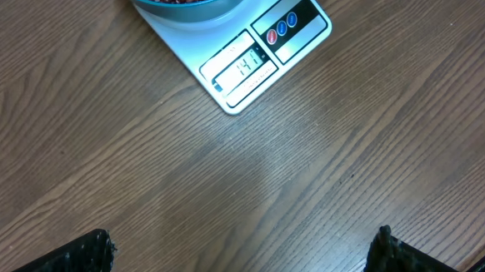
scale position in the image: 252,57
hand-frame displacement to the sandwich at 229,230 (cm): Not in this picture.
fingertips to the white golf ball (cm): No white golf ball in this image.
